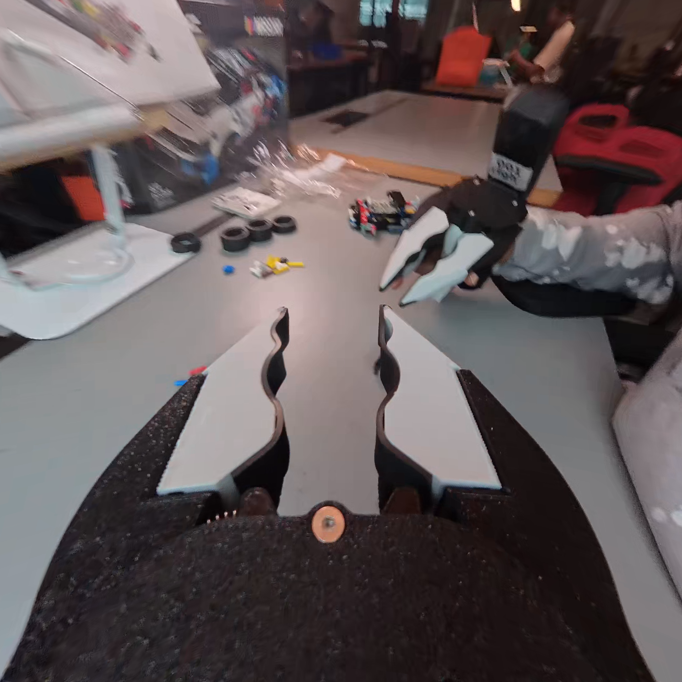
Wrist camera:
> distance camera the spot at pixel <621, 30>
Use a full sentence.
In camera coordinates, the spot at pixel <621, 30> has a depth of 3672 mm.
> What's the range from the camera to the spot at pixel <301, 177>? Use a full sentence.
The distance between the lens and the spot at pixel <301, 177> is 578 mm.
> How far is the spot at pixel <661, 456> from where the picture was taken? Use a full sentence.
The camera depth at the spot at pixel <661, 456> is 209 mm.
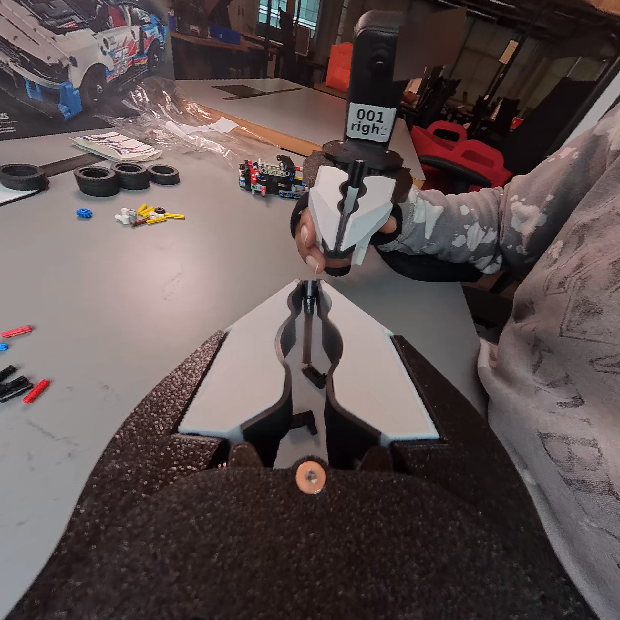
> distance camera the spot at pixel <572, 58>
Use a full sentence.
In camera coordinates, the spot at pixel <572, 58> has a depth of 4150 mm.
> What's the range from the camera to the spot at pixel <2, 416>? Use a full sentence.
The distance between the lens and the spot at pixel <2, 416> is 156 mm.
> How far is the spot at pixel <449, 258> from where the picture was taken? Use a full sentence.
The camera depth at the spot at pixel <449, 258> is 376 mm.
